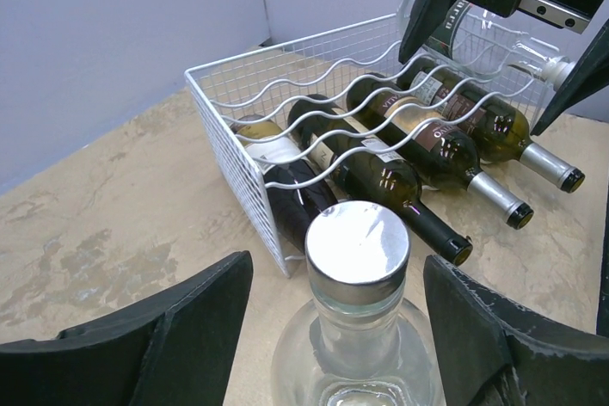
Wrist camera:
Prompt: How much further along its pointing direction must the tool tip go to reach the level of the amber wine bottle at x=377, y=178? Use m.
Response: 0.197

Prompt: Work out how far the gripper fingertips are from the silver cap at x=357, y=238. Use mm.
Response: 35

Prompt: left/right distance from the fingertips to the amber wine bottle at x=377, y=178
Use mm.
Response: right: 30

